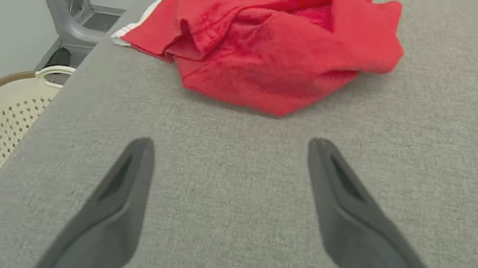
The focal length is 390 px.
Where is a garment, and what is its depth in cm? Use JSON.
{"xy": [268, 39], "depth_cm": 25.0}
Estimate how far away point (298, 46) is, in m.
0.247
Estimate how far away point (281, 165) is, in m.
0.251
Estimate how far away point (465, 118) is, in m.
0.271
